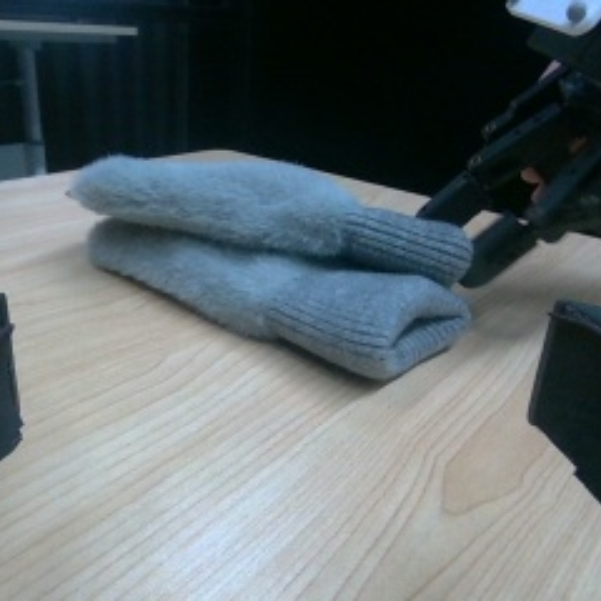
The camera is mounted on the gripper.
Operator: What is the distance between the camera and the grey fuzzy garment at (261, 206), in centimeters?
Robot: The camera is 28.8 cm from the grey fuzzy garment at (261, 206).
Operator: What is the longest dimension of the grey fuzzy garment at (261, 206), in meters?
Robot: My estimate is 0.205 m.
